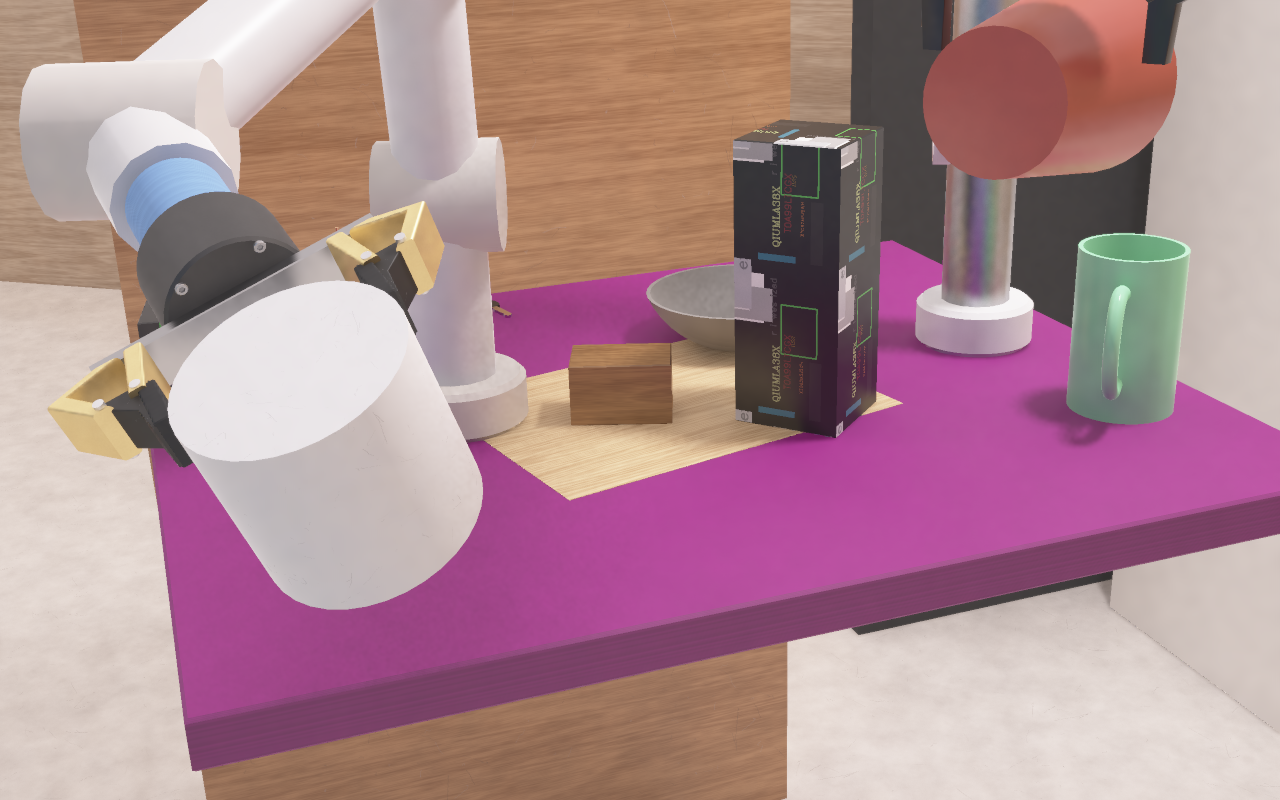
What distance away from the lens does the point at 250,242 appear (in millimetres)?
580

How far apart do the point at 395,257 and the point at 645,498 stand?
1.191ft

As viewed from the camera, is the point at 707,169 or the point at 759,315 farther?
the point at 707,169

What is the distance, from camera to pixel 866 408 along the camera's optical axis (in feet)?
3.358

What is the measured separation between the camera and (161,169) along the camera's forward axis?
642mm

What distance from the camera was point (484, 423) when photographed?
0.990 metres

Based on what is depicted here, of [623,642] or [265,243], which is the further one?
[623,642]

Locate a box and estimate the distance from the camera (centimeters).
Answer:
[807, 274], 95.1 centimeters

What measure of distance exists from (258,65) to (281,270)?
20.0 cm

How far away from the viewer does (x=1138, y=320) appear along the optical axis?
96.2cm

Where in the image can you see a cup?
[1048,90]

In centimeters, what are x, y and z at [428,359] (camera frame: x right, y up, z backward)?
(-14.2, 2.7, -99.3)

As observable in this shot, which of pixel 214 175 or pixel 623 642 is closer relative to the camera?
pixel 214 175

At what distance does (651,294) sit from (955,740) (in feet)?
3.774

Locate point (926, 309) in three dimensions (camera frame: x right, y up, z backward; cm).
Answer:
(21.8, 6.9, -112.9)

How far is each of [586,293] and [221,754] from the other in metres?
0.670

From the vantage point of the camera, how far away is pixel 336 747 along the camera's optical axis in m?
1.710

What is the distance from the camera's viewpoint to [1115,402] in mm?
985

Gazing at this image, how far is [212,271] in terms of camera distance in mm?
578
